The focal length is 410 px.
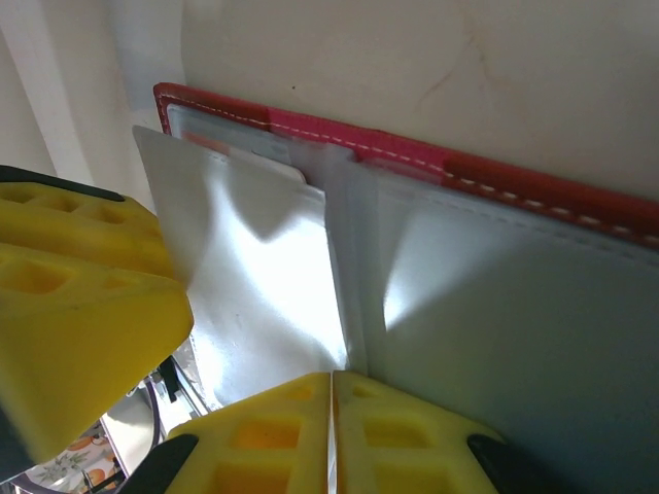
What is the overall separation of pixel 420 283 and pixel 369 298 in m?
0.013

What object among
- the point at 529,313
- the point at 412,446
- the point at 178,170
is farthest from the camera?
the point at 178,170

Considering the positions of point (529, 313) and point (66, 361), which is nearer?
point (529, 313)

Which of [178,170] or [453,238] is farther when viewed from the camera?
[178,170]

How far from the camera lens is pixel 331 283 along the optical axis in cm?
7.8

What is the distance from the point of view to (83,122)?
261 mm

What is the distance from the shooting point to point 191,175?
100mm

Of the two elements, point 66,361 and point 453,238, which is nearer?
point 453,238

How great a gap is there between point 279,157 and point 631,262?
0.058 m

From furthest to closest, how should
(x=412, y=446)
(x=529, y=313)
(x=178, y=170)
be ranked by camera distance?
(x=178, y=170) → (x=412, y=446) → (x=529, y=313)

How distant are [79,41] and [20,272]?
16.7cm

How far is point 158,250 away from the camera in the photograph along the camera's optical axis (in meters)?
0.112

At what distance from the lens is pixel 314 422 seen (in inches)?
2.65

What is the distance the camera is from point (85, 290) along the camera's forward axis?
8.2cm

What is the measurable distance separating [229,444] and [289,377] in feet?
0.156

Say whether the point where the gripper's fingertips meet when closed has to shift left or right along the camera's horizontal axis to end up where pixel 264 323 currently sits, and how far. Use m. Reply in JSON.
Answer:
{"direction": "left", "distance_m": 0.018}

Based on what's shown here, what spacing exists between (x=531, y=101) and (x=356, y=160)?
0.028m

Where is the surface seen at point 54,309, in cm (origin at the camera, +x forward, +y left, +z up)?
(7.3, 5.0, -1.1)

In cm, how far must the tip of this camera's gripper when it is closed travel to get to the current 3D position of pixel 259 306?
2.8

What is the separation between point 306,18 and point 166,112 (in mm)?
65

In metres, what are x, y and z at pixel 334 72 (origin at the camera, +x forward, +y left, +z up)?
(0.066, -0.001, 0.029)

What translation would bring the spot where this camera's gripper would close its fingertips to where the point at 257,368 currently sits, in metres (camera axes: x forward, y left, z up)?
(0.029, 0.022, -0.003)

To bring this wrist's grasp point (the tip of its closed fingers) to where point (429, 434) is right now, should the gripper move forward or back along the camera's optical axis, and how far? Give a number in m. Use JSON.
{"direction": "back", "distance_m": 0.028}

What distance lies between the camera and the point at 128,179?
0.215 meters

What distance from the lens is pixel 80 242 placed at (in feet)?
0.338

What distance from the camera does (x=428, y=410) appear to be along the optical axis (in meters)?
0.071

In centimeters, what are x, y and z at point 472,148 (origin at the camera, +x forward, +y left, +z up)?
(5.1, -1.8, 1.3)
